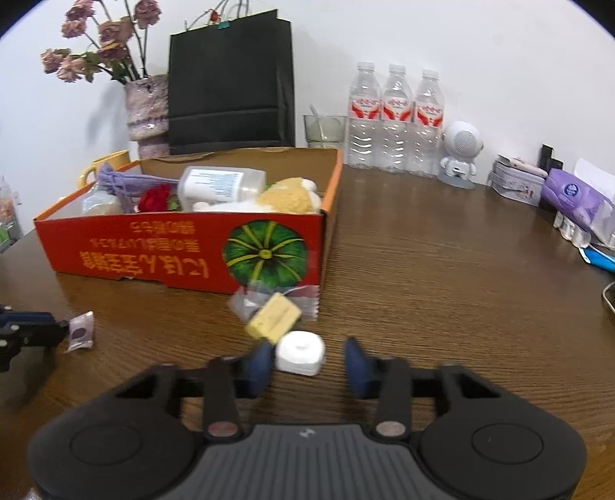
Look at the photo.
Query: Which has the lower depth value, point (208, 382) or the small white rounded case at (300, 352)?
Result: point (208, 382)
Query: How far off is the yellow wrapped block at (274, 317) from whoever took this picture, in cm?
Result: 17.6
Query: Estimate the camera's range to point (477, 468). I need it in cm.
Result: 3.9
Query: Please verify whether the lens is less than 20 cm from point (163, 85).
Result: No
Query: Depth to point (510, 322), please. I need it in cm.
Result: 18.9
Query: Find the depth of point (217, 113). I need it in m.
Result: 0.469
